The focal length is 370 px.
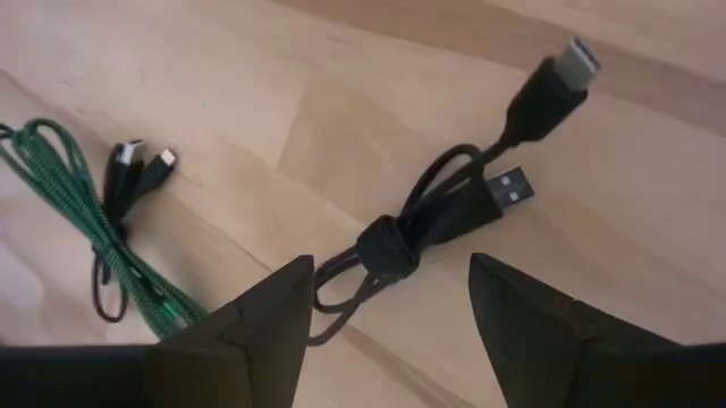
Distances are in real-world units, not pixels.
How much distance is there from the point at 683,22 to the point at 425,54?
72mm

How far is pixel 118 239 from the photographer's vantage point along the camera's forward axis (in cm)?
19.3

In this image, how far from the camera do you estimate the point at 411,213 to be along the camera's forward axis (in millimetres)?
130

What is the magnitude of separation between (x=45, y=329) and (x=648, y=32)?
1.338 ft

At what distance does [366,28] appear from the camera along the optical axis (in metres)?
0.139

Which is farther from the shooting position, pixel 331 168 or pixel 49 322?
pixel 49 322

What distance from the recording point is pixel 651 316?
113 millimetres

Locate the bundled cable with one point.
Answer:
(431, 227)

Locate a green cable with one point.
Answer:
[78,221]

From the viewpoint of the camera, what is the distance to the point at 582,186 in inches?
4.57

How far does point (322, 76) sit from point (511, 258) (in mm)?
101

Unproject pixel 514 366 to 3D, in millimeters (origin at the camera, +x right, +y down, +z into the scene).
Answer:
(35, 36, 82)

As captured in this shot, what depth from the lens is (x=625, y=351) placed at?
5.6 cm

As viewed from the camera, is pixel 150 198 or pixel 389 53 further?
pixel 150 198

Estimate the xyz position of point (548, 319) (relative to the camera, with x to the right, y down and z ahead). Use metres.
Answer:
(0.036, 0.022, 0.070)

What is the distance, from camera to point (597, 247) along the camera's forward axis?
0.117m

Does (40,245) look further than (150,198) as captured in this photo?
Yes

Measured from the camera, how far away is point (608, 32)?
10.7 centimetres

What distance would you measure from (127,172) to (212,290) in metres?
0.079
